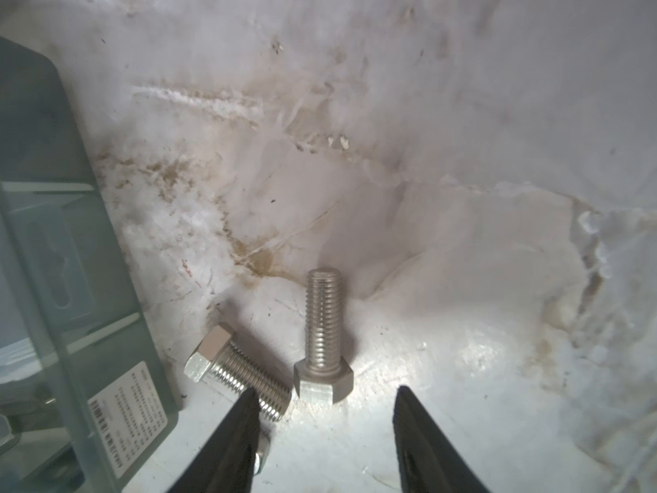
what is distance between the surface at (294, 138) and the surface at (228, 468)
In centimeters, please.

10.8cm.

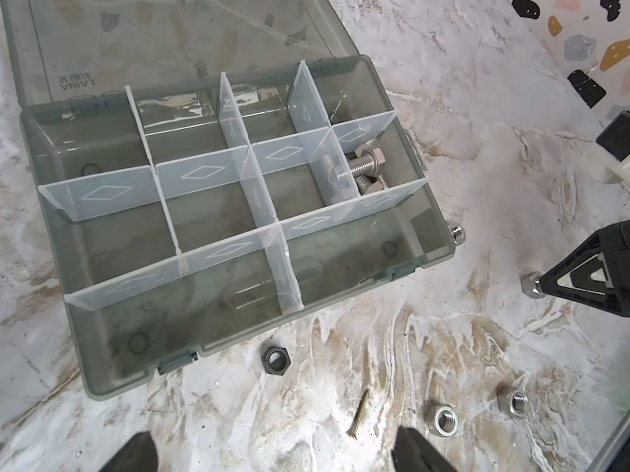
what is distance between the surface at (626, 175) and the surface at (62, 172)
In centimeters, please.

45.1cm.

